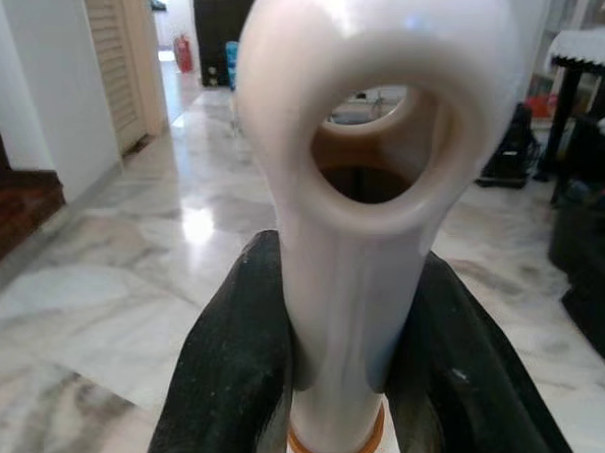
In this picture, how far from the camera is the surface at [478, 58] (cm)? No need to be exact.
7
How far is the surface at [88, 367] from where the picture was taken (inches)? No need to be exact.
42
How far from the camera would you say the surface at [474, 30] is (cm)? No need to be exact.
6
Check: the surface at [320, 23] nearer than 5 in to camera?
yes
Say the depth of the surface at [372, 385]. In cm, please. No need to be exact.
8
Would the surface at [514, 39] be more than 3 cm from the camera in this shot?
yes
